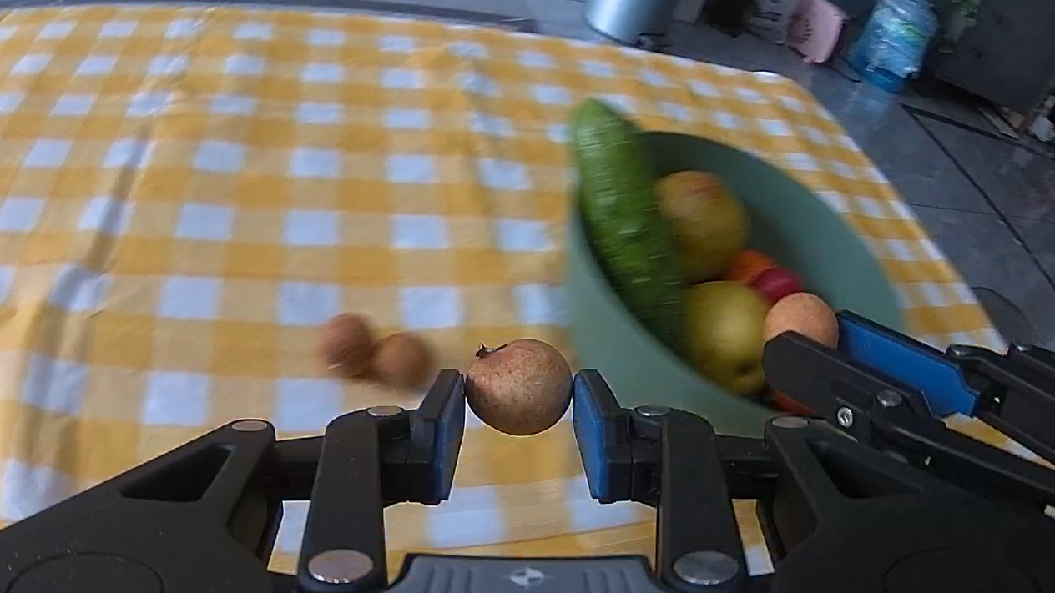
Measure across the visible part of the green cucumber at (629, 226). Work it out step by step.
True span ≈ 3.4 cm
Edges: (589, 238), (663, 217)
Apparent span = √((663 - 589)² + (238 - 217)²) = 77 px
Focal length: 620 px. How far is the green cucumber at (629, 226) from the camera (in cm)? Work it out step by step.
Depth = focal length · true span / apparent span = 620 · 3.4 / 77 = 27.4 cm
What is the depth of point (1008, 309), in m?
0.707
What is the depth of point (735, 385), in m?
0.289
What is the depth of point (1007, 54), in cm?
229.8
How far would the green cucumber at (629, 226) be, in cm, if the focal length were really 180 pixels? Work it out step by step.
Depth = focal length · true span / apparent span = 180 · 3.4 / 77 = 7.9 cm
